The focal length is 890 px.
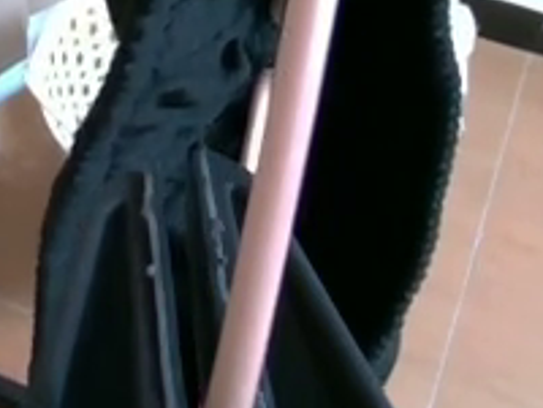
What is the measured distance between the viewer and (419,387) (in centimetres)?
125.7

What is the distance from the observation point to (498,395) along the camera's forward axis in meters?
1.27

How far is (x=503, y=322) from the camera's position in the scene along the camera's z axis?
133.2 cm

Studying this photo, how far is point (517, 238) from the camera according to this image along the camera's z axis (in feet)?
4.66

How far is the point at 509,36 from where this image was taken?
163.0 cm

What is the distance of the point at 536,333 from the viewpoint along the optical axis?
1.33 metres
